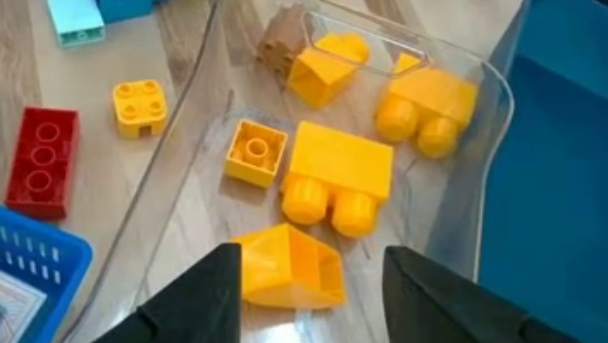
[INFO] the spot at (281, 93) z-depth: 40.9cm.
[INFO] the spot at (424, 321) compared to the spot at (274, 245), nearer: The spot at (424, 321).
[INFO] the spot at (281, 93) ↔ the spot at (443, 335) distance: 34.1cm.
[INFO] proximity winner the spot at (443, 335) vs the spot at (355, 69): The spot at (443, 335).
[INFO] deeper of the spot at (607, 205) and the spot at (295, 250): The spot at (607, 205).
